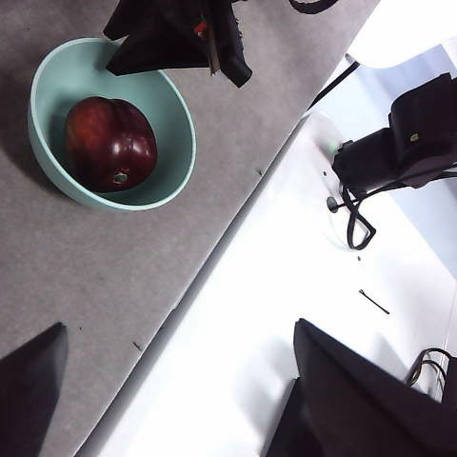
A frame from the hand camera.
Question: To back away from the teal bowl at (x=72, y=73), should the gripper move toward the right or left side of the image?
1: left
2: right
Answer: 2

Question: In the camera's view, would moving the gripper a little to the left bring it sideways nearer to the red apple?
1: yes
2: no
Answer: 1

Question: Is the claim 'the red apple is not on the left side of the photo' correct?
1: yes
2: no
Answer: 2

